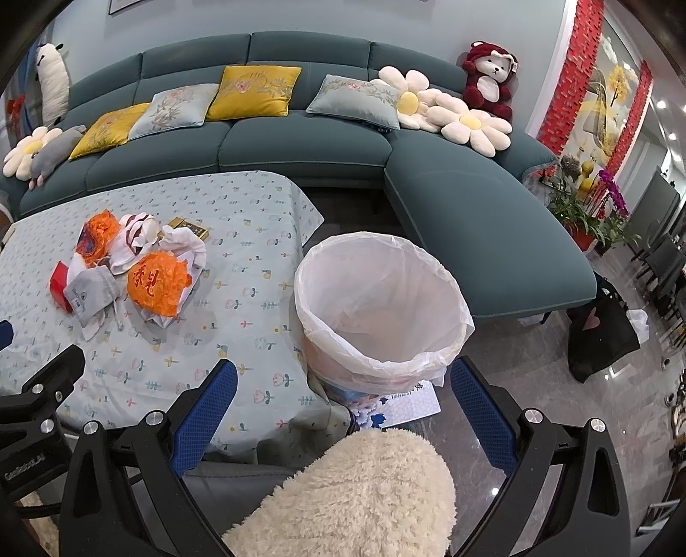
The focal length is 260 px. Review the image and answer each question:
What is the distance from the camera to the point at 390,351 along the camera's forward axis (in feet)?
1.674

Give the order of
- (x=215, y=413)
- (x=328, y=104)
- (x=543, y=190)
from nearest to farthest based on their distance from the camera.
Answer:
(x=215, y=413) < (x=328, y=104) < (x=543, y=190)

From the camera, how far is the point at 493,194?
2.593ft

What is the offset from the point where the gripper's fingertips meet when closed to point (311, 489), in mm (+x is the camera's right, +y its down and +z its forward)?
(-27, 118, 32)

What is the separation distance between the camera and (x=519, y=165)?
108.4 cm

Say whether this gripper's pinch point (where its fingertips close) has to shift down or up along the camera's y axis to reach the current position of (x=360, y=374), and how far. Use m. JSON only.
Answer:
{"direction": "down", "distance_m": 0.056}

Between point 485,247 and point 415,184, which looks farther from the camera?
point 415,184

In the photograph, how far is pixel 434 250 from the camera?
675mm

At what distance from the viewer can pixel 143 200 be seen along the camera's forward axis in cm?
45.8

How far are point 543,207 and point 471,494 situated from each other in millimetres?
1107

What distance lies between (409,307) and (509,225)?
0.494 metres

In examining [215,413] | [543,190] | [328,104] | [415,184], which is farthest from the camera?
[543,190]

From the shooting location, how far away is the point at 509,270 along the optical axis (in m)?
0.576

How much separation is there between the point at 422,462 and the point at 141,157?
123.7cm

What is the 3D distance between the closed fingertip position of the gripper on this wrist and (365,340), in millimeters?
416

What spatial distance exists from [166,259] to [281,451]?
0.280 m

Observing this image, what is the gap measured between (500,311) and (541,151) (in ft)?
3.796

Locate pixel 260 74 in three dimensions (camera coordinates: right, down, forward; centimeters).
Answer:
(-41.2, -104.2, 93.4)

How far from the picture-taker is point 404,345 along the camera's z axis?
1.621 feet

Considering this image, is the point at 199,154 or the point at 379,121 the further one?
the point at 379,121

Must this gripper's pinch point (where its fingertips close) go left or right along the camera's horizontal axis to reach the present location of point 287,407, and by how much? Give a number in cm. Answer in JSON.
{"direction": "left", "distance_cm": 6.3}

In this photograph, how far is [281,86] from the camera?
970 millimetres

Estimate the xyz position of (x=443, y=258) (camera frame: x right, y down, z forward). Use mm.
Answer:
(251, -77, 642)

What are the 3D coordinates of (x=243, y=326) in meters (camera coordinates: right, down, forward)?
(-0.127, 0.048, 0.316)

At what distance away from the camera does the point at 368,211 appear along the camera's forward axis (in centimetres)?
127.4

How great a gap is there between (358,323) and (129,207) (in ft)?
1.934
